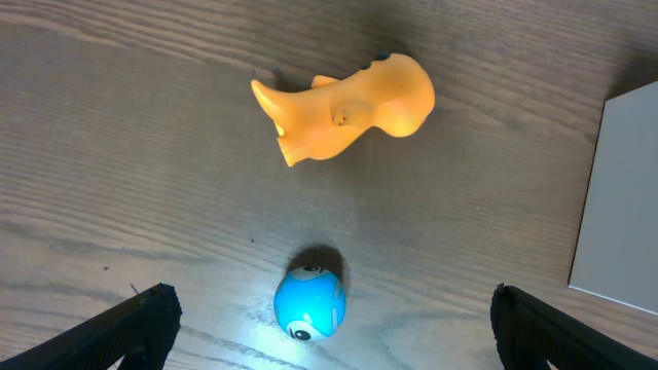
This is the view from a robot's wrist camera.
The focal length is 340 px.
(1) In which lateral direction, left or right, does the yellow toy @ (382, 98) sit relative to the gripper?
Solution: That's right.
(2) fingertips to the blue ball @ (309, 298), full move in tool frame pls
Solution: Go 1.6 cm left, 11.5 cm down and 11.8 cm forward.
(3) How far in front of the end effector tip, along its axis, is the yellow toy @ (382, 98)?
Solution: Roughly 19.5 cm.
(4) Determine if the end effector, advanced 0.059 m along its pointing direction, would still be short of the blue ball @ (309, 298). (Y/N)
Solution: Y.
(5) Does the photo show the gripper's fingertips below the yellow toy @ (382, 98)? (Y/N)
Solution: Y.
